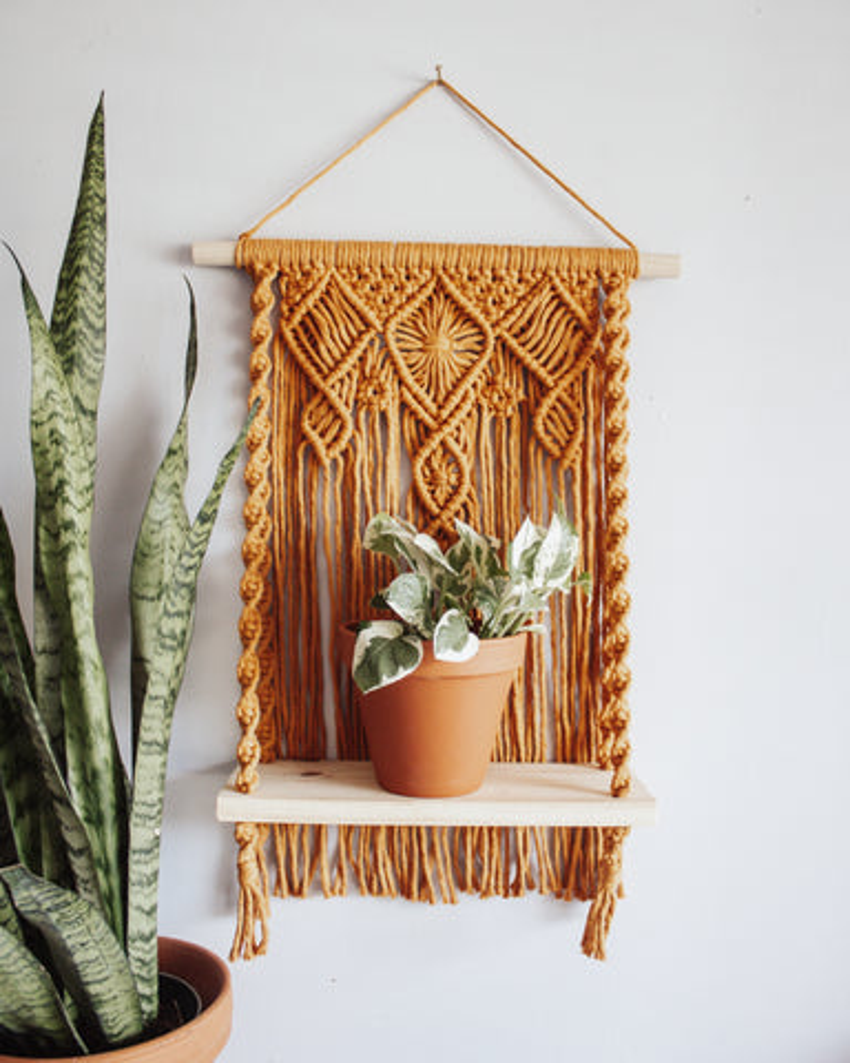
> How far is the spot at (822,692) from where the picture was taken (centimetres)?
108.0 cm
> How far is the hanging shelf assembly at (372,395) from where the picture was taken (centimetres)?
104.2 cm
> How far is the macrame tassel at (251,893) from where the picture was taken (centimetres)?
99.5 cm
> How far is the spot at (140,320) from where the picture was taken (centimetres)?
106.4 cm
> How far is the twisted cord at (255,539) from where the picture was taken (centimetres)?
99.6 cm
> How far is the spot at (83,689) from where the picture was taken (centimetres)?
88.8 cm
